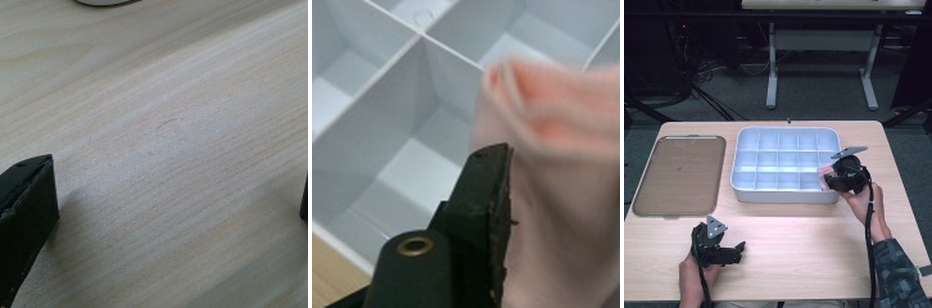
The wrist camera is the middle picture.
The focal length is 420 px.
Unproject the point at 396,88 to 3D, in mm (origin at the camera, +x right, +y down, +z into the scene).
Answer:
(-27, -27, 177)

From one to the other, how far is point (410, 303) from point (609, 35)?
149 mm

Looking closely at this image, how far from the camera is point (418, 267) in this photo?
64 mm

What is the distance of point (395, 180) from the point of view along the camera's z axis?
0.674 ft

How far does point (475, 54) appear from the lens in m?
0.222

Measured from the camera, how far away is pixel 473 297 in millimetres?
73

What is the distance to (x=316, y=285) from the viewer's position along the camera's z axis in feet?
0.624

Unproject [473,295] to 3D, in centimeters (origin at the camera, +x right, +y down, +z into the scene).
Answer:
(0.2, 2.5, 7.3)

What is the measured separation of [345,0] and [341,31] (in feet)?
0.111

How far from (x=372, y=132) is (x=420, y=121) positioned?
35 millimetres

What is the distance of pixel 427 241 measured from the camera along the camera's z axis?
7.0 cm

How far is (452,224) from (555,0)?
180 millimetres

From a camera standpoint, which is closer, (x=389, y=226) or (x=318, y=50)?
(x=389, y=226)

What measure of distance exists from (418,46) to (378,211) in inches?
3.05

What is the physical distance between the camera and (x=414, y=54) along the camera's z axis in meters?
0.173

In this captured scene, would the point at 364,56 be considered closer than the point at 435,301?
No

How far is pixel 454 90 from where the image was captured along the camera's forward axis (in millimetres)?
191

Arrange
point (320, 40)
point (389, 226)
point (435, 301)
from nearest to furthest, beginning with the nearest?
point (435, 301) → point (389, 226) → point (320, 40)

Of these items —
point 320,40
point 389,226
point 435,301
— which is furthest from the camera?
point 320,40

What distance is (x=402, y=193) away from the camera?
0.203 meters

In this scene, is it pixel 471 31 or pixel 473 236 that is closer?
pixel 473 236

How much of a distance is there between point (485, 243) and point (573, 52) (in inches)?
7.19

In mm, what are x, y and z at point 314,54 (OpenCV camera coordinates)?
(-74, -50, 222)
